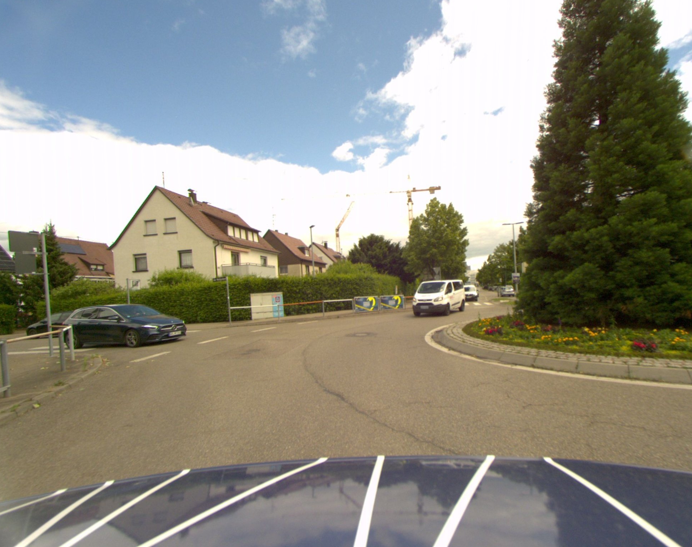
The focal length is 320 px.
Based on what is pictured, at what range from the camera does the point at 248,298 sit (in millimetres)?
21057

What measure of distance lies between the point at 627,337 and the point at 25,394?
1222cm

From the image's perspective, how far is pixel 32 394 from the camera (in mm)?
6309

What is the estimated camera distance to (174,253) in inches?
1126

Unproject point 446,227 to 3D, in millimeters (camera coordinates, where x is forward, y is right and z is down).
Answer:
(32691, 10515, -4653)

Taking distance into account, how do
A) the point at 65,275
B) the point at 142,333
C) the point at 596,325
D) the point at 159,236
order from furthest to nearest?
the point at 65,275
the point at 159,236
the point at 142,333
the point at 596,325

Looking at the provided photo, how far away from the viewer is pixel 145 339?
11737mm

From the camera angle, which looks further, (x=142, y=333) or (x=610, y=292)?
(x=142, y=333)

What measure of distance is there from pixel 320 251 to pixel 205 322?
41.3 m

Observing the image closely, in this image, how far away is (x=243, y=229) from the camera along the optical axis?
33.4 meters

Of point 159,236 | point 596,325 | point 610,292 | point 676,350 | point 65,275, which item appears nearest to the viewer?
point 676,350

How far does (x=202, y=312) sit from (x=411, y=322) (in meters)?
13.2

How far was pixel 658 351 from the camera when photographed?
5876 mm

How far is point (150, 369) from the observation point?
8.35 m

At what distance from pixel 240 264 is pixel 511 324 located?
2581 centimetres

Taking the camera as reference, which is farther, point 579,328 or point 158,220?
point 158,220

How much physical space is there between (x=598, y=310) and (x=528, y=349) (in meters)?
2.56

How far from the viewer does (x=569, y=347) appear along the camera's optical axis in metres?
6.67

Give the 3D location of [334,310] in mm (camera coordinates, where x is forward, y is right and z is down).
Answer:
(23431, -704, 2666)

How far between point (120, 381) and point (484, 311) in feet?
59.4

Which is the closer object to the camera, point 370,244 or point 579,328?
point 579,328

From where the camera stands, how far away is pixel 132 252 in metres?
29.7

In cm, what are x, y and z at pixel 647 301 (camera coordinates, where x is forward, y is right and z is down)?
(715, 743, 66)
